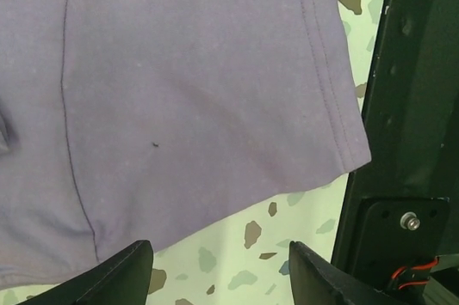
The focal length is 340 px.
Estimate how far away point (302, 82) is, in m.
0.196
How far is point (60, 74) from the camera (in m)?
0.170
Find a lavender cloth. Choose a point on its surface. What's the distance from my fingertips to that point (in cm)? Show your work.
Where the fingertips would meet: pixel (219, 247), depth ≈ 14.8 cm
Lavender cloth: pixel (162, 106), depth ≈ 18.6 cm
Forward = object depth - fingertip depth = 18.6 - 14.8 = 3.8 cm
Right of the fingertips ≈ -3.4 cm
Down from the fingertips ≈ -7.2 cm
Total distance = sqrt(forward^2 + right^2 + down^2) = sqrt(3.8^2 + (-3.4)^2 + (-7.2)^2) = 8.8 cm
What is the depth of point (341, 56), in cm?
19.5
